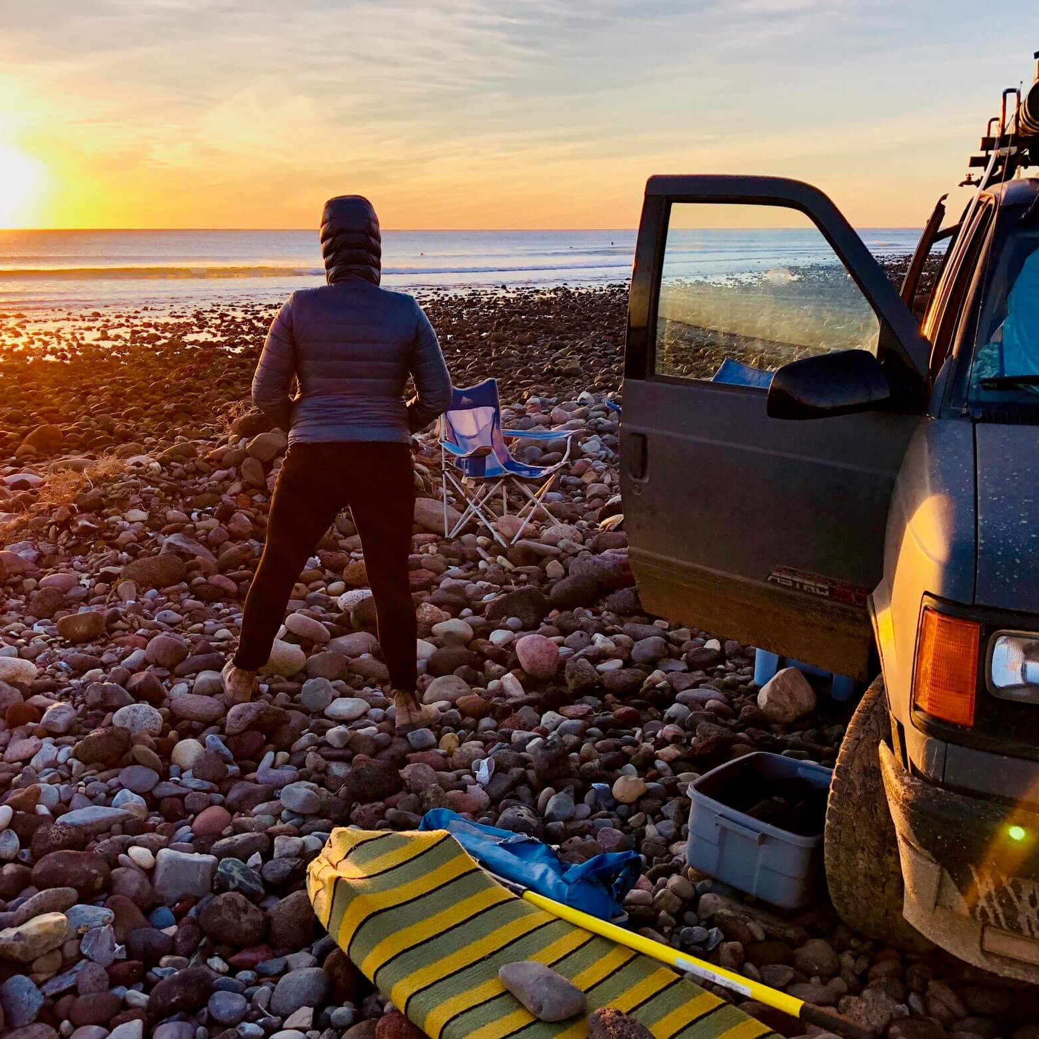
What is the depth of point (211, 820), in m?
4.109
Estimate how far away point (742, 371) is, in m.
4.051
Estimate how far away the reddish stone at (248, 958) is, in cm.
332.4
